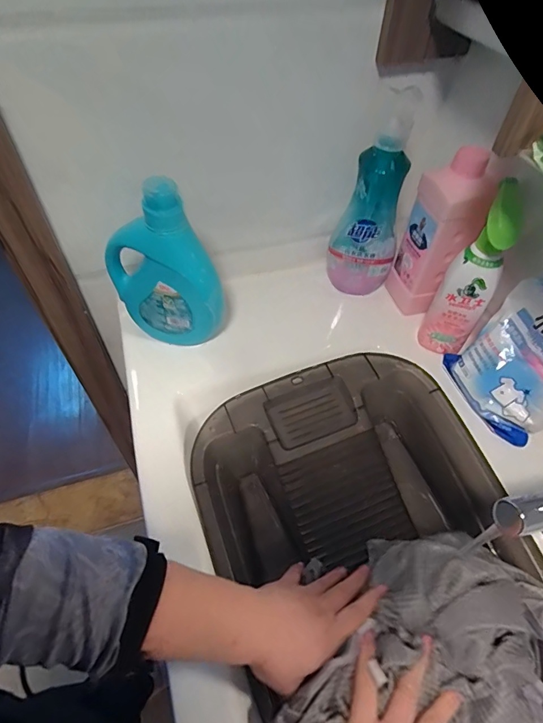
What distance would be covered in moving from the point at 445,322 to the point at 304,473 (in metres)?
0.287

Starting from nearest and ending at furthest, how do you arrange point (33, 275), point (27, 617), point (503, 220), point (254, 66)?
point (27, 617) → point (503, 220) → point (254, 66) → point (33, 275)

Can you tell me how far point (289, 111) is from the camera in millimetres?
579

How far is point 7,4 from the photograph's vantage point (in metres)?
0.441

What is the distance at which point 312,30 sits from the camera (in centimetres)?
50.0

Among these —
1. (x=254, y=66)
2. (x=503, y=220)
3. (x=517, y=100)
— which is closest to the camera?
(x=517, y=100)

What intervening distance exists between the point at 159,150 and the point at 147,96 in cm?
6.8

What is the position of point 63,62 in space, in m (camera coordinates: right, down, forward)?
(-0.238, -0.341, 0.481)

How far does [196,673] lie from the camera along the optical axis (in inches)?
15.38

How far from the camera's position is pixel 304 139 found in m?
0.610

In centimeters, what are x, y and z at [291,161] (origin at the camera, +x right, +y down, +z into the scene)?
(2.9, -30.0, 63.5)

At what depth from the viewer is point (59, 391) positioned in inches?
68.58

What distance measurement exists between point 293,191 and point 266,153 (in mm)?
70

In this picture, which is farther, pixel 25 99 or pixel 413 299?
pixel 413 299

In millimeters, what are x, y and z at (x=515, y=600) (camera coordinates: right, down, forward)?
(230, 225, 398)

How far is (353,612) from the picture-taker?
16.07 inches

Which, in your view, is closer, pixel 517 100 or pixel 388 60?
pixel 517 100

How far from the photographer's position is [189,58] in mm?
516

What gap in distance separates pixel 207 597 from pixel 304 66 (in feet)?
1.964

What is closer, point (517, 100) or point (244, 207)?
point (517, 100)

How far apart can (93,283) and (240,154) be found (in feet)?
0.960

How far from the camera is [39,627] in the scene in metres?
0.261

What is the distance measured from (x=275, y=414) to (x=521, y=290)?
34.1cm
